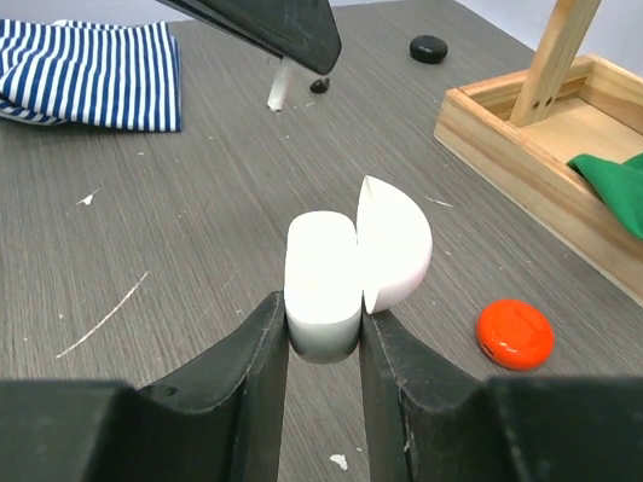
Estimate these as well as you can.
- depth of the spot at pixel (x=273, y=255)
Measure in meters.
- Around 0.358 m.
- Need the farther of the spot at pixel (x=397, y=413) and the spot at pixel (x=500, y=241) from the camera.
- The spot at pixel (x=500, y=241).
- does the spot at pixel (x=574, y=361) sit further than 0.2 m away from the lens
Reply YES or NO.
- YES.
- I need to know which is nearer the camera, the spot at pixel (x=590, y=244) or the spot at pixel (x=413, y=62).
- The spot at pixel (x=590, y=244).
